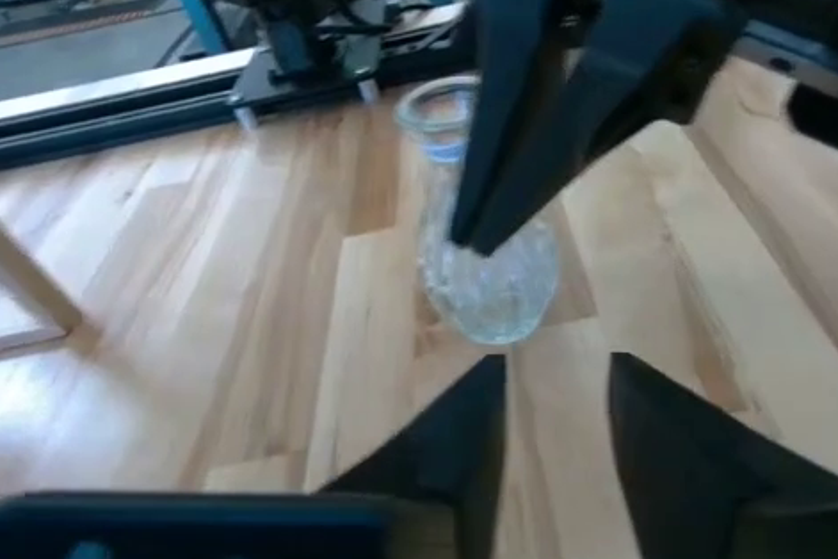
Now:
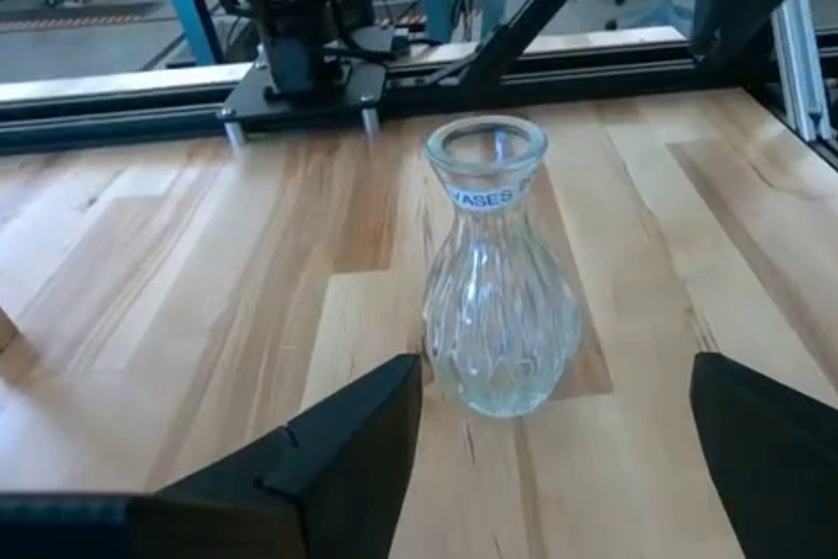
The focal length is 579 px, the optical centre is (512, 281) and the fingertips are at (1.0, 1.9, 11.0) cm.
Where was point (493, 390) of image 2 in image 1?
[486, 320]
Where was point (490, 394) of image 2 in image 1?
[483, 324]
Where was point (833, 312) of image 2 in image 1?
[804, 229]
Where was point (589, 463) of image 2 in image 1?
[577, 377]
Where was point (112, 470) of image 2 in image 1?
[174, 424]
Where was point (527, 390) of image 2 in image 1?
[517, 318]
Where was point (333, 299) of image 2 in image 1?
[347, 258]
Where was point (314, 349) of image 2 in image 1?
[334, 302]
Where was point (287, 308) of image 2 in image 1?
[308, 269]
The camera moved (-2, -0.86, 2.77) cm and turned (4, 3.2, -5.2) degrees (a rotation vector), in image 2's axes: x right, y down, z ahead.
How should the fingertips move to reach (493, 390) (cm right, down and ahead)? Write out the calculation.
Match in image 1: (486, 320)
Lens distortion: small
Without the rotation = (486, 320) rotated by (-4, -3.2, 5.2) degrees = (448, 357)
Shift in x = 448 - 493 = -45 px
Pixels from centre = 448 - 512 = -64 px
Depth = (focal length · move right - pixels from centre · move ahead) / shift = (579 · (-2) - (-64) · 2.77) / (-45) = (-1158 - (-177.28)) / (-45) = -980.72 / (-45) = 21.8 cm
Right of the camera = (x - centre x) · depth / focal length = (493 - 512) · 21.8 / 579 = -0.7 cm
Down from the camera = (y - centre y) · depth / focal length = (390 - 281) · 21.8 / 579 = 4.1 cm
Offset = (right, down, depth) - fingertips = (-0.7, 4.1, 21.8) - (1.0, 1.9, 11.0) = (-1.7, 2.2, 10.8) cm
Between the fingers? no
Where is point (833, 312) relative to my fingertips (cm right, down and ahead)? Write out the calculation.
Match in image 1: (804, 229)
Lens distortion: small
Without the rotation = (804, 229) rotated by (-4, -3.2, 5.2) degrees = (766, 295)
Shift in x = 766 - 833 = -67 px
Pixels from centre = 766 - 512 = 254 px
Depth = (focal length · move right - pixels from centre · move ahead) / shift = (579 · (-2) - 254 · 2.77) / (-67) = (-1158 - 703.58) / (-67) = -1861.58 / (-67) = 27.8 cm
Right of the camera ≈ 15.6 cm
Down from the camera ≈ 1.5 cm
Offset = (right, down, depth) - fingertips = (15.6, 1.5, 27.8) - (1.0, 1.9, 11.0) = (14.6, -0.4, 16.8) cm
Between the fingers? no
